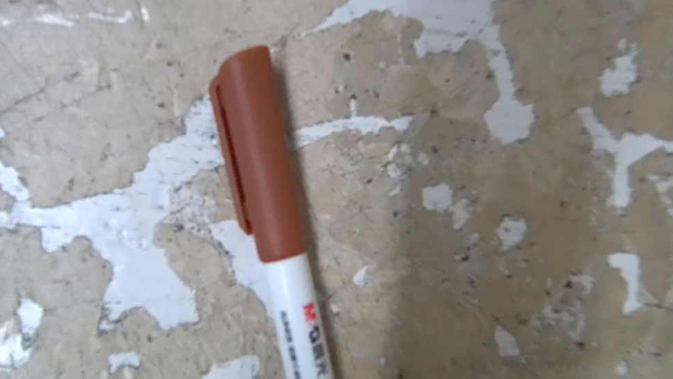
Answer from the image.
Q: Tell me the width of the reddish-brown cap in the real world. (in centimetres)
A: 1.4
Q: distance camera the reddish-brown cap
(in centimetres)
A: 9.7
